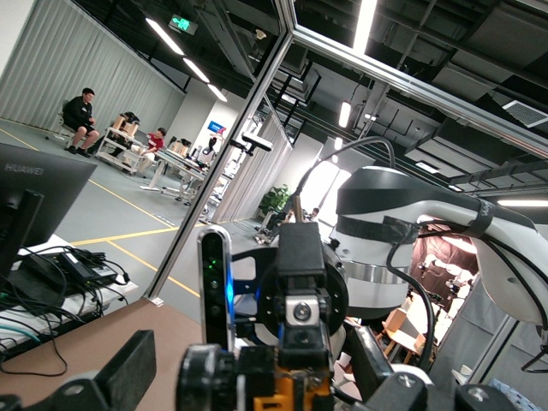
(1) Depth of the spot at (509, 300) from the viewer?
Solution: 47.3 cm.
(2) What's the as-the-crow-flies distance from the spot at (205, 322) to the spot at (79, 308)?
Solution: 95.9 cm.
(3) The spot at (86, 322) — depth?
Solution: 103.6 cm.
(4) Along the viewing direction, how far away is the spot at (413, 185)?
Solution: 40.8 cm.
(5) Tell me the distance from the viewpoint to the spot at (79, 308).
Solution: 101.8 cm.
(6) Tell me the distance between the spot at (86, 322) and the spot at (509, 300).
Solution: 111.4 cm.
